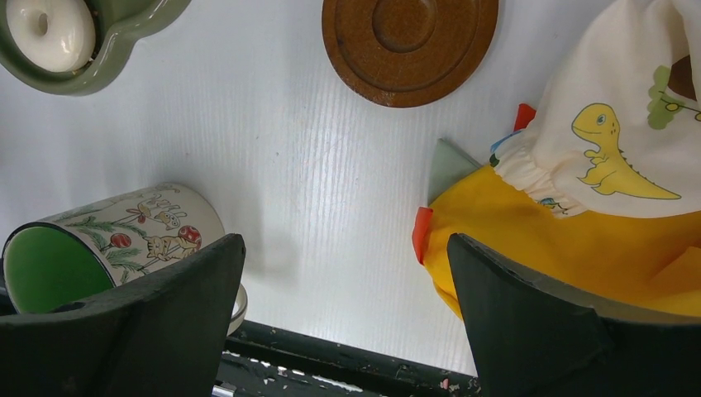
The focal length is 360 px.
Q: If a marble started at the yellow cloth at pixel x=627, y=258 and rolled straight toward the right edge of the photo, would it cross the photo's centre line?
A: No
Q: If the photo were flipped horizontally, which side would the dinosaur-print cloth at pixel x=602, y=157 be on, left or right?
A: Left
